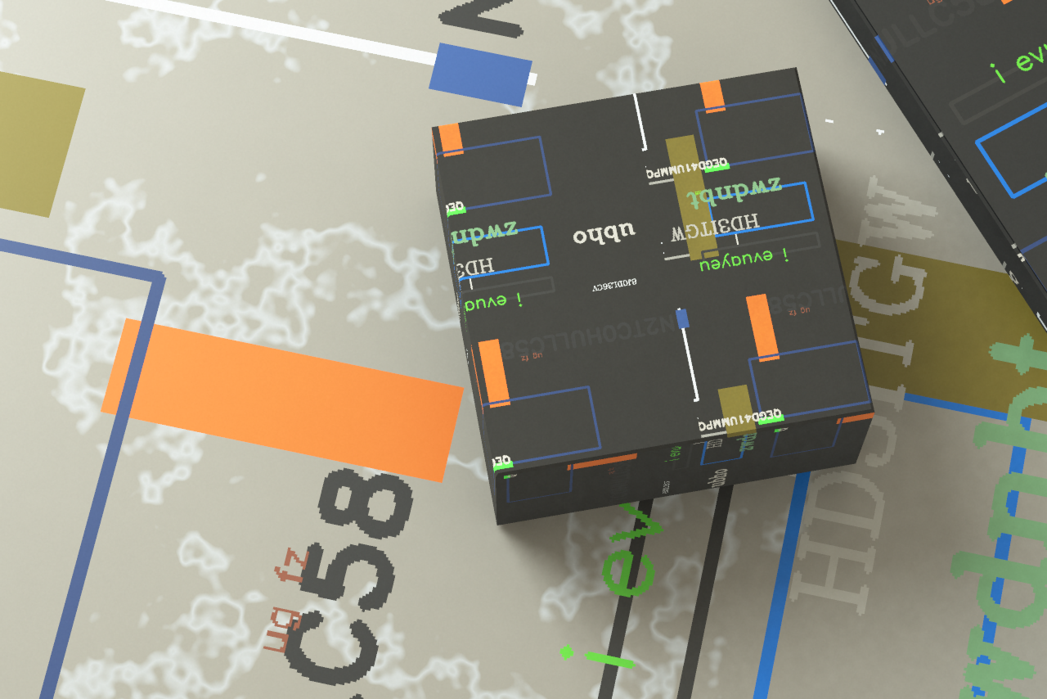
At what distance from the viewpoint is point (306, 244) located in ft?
2.78

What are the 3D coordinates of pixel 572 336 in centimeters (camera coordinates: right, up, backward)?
(1.3, 0.3, -78.9)

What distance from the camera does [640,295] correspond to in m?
0.79

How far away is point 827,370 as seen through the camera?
786 millimetres

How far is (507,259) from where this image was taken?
0.80 metres

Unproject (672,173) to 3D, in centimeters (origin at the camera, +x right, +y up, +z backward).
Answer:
(4.0, 4.7, -80.3)

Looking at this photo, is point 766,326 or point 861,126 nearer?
point 766,326

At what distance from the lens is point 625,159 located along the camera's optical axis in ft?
2.64

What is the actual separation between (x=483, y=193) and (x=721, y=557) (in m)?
0.12

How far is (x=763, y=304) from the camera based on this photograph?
0.79m

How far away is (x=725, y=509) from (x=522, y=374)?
0.08 metres

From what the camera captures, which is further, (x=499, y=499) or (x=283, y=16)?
(x=283, y=16)

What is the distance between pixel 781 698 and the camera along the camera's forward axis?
2.648 feet

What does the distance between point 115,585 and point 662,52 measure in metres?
0.22

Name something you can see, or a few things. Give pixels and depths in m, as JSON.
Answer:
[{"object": "box", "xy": [649, 295], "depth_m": 0.792}]

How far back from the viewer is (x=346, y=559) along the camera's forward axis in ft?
2.69

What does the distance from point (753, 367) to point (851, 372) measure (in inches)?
1.01
